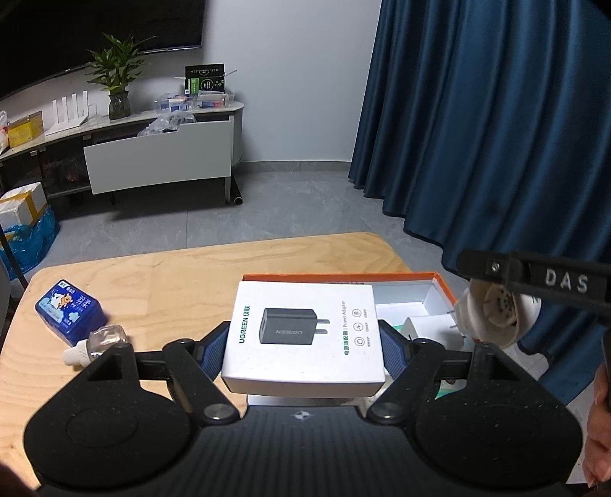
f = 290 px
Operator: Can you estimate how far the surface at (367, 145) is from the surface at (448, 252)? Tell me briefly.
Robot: About 72.1 cm apart.
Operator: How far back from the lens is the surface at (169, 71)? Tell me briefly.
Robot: 104.8 cm or so.
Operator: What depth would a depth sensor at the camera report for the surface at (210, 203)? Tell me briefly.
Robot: About 125.2 cm from the camera.
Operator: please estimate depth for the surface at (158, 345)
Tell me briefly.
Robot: Maybe 25.4 cm.
